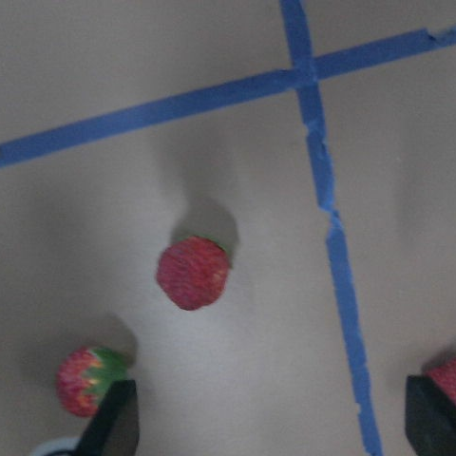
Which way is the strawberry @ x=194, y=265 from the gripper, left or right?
left

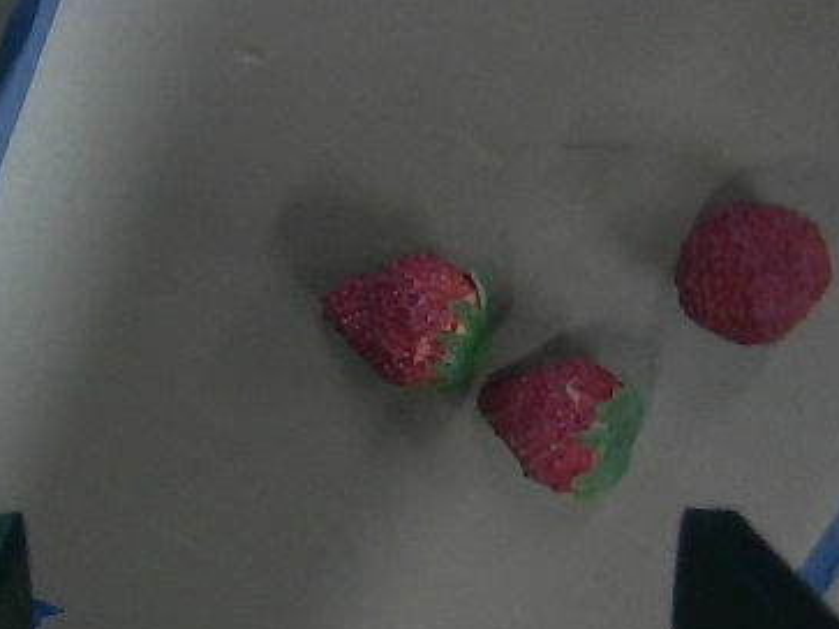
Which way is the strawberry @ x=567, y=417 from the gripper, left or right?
right

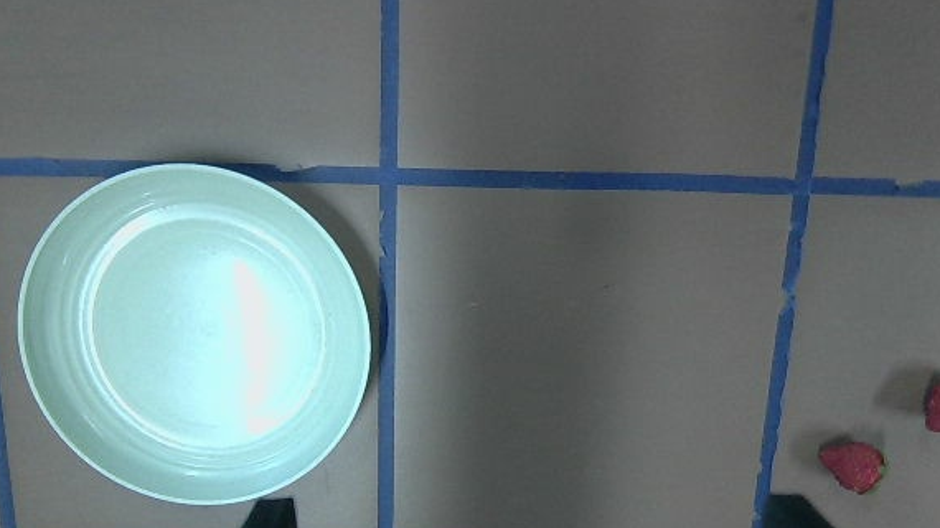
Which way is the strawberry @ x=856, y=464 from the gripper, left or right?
right

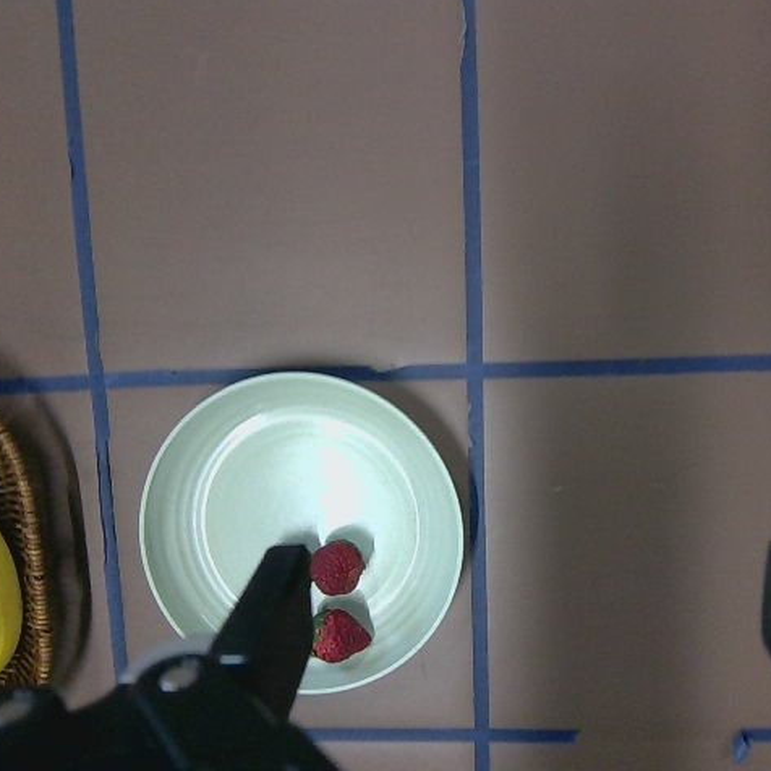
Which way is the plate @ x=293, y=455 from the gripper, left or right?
left

